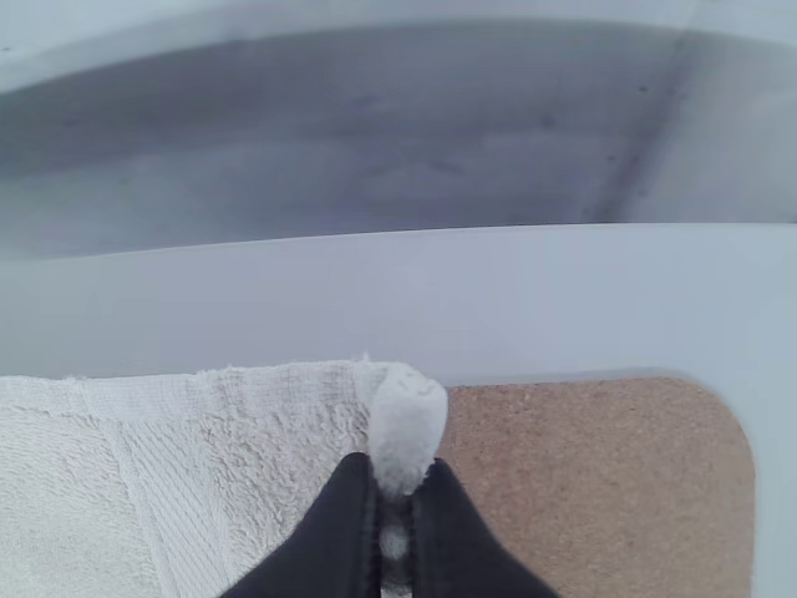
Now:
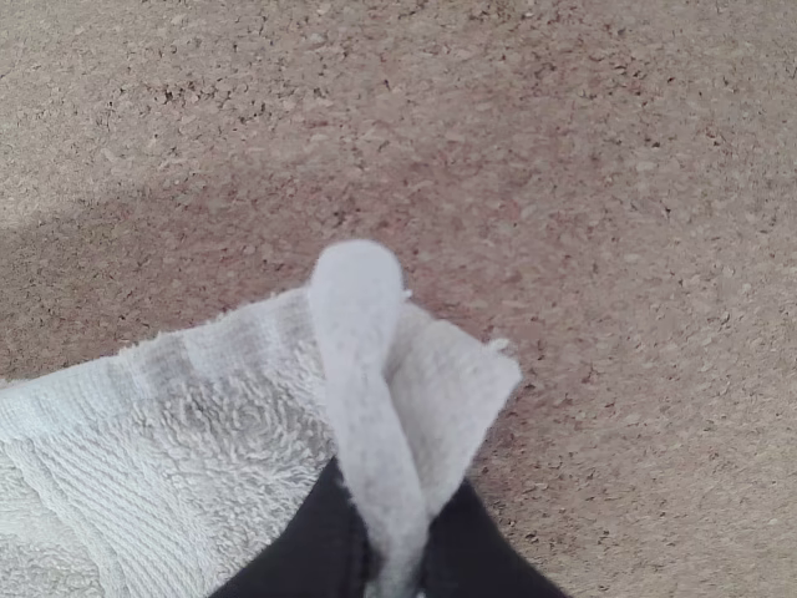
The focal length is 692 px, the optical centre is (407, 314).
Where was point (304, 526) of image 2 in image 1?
on the gripper
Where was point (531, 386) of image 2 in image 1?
out of view
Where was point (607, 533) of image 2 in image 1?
out of view
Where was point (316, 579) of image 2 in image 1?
on the gripper
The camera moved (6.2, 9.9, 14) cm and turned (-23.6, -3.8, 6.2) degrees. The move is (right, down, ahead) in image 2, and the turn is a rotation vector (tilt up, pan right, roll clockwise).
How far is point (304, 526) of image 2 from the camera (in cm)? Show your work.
Same point in image 1: it moves with the camera, so can't triangulate
Estimated depth ≈ 6.8 cm
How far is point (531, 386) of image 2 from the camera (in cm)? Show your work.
Same point in image 1: out of view, so can't triangulate
Estimated depth ≈ 10.1 cm
